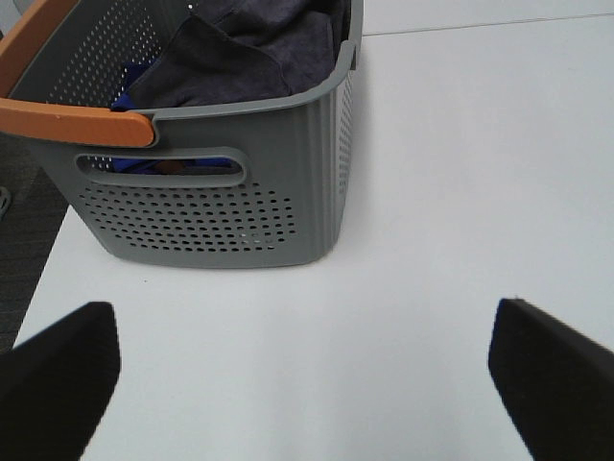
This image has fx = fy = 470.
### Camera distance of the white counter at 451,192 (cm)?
I'd estimate 47.6 cm.

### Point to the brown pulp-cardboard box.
I'd need a view that shows the brown pulp-cardboard box, and this one doesn't.

